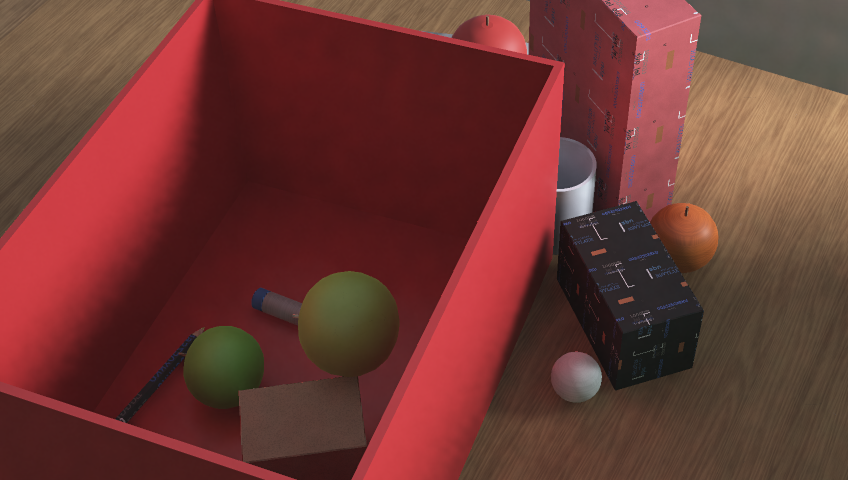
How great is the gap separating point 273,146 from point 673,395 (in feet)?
1.347

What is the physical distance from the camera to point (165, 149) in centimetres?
101.0

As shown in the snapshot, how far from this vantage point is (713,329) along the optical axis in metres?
1.046

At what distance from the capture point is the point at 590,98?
1057 mm

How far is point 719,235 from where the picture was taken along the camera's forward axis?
43.94 inches

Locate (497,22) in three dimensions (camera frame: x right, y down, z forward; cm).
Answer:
(7.1, -20.9, 121.5)

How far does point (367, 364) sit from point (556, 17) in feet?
1.166

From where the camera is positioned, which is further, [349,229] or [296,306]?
[349,229]

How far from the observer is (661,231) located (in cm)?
105.8

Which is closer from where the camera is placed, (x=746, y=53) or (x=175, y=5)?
(x=175, y=5)

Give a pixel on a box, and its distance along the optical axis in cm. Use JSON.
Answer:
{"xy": [304, 428], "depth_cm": 89.1}

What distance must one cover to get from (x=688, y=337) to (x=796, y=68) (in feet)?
1.901

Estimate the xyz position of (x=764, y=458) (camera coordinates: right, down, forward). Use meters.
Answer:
(0.259, 0.166, 0.962)

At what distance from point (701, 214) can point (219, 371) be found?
1.376 feet

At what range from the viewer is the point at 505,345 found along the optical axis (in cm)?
100.1

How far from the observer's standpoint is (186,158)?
1.048 metres

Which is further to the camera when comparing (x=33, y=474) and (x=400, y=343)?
(x=400, y=343)

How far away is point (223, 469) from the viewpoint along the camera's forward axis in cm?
71.8
